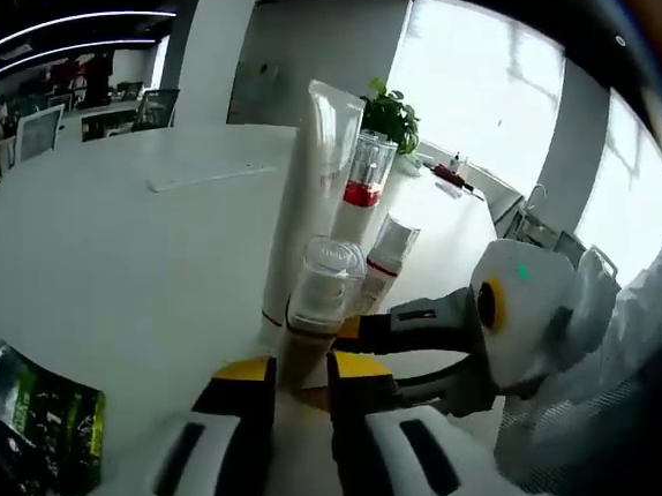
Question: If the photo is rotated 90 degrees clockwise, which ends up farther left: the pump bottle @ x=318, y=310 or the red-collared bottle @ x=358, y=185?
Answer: the pump bottle

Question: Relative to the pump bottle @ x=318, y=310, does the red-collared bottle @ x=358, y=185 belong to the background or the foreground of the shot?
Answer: the background

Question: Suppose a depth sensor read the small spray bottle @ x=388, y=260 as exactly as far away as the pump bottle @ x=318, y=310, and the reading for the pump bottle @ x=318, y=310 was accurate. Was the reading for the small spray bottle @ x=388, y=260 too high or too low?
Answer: too low

